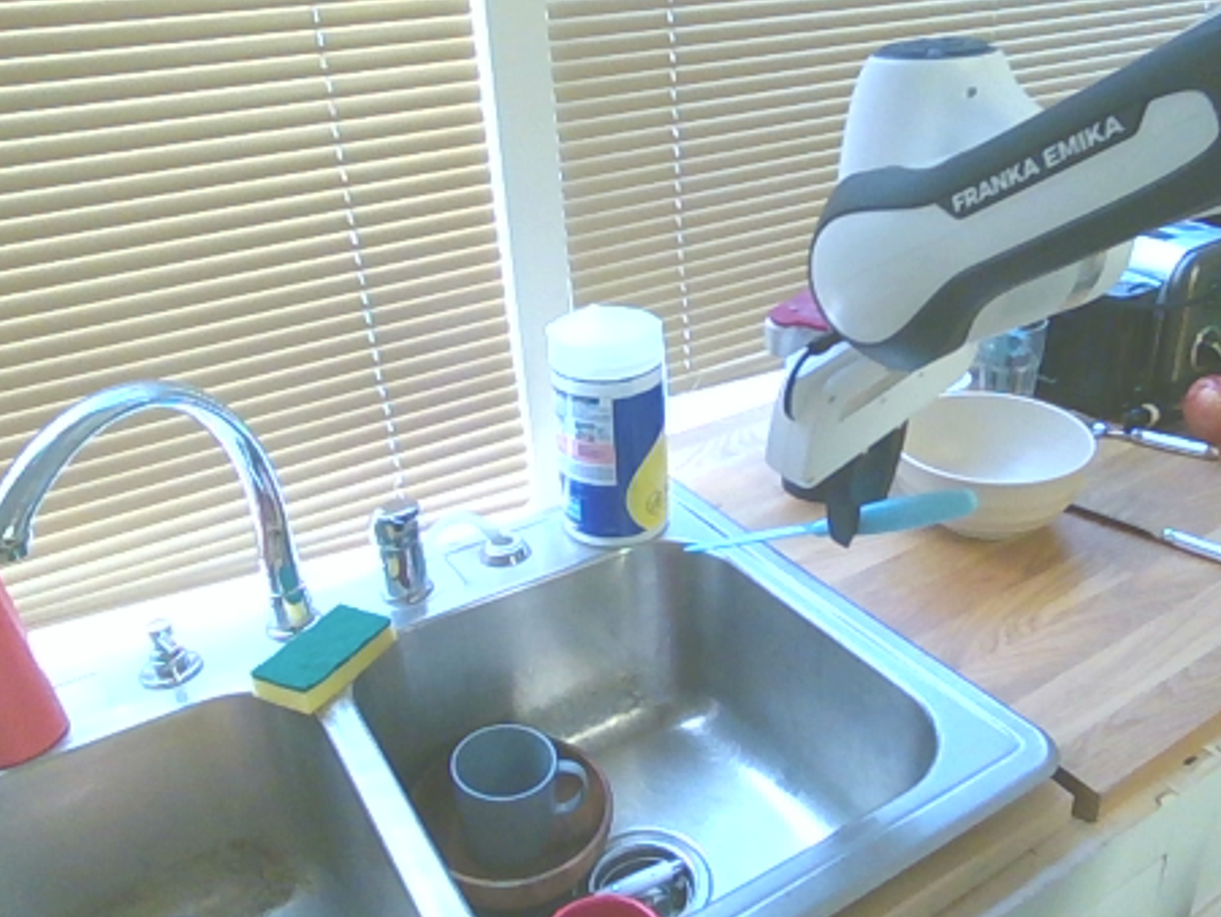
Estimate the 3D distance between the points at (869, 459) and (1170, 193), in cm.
35.4
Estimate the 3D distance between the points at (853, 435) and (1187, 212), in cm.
30.1
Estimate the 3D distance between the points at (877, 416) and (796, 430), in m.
0.077
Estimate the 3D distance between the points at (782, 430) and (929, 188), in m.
0.214
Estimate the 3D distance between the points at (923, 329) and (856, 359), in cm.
15.5
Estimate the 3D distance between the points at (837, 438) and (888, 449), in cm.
9.2
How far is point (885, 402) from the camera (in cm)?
70.1
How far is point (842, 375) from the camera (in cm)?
64.7
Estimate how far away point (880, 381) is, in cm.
68.9
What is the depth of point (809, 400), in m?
0.641
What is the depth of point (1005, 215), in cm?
45.7
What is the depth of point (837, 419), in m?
0.665
